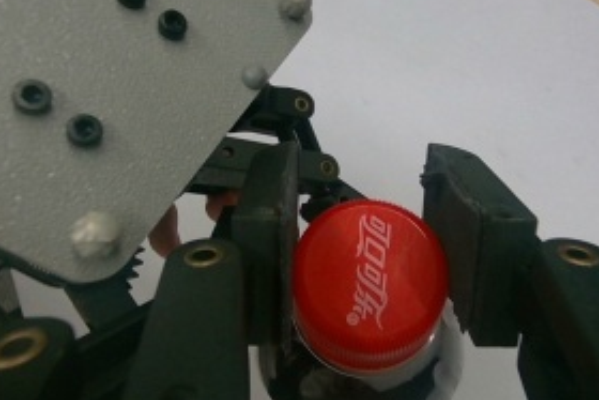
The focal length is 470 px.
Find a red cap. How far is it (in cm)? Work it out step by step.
Pixel: (371, 281)
Endpoints: (356, 374), (383, 201)
Apparent span = √((383 − 356)² + (374 − 201)²) = 175 px
Physical span ≈ 3.5 cm
Depth = focal length × physical span ÷ apparent span = 470 × 3.5 ÷ 175 = 9.4 cm
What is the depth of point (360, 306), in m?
0.09
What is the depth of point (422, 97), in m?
0.36
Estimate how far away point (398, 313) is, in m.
0.09
